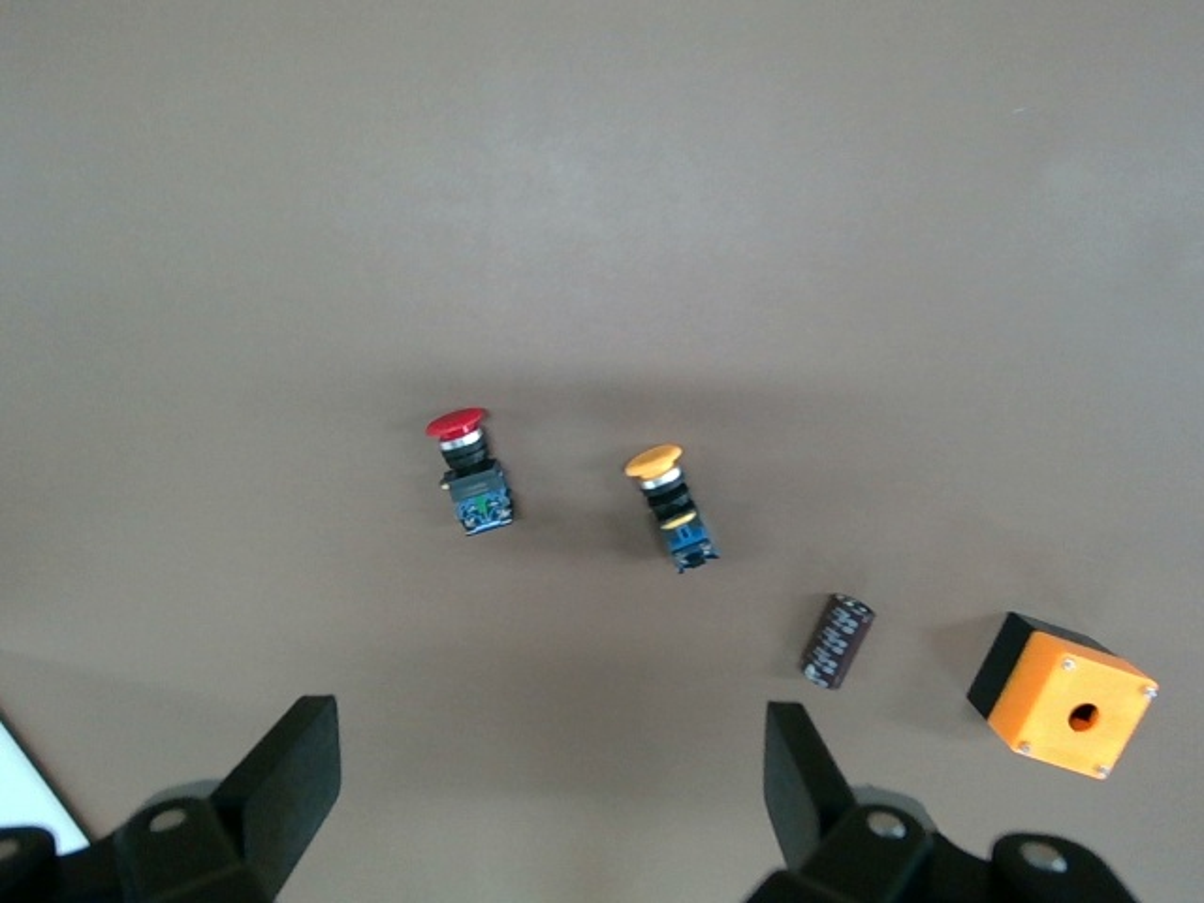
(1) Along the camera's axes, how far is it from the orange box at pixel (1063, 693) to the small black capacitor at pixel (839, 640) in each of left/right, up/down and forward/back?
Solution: Left: 13.9 cm, up: 2.8 cm, forward: 2.8 cm
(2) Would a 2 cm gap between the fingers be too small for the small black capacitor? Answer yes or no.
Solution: Yes
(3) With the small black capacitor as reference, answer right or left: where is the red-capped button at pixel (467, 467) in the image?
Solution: Left
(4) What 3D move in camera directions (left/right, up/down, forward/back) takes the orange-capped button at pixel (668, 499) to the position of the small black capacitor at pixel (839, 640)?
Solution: Right: 12.1 cm, down: 9.9 cm, forward: 2.7 cm
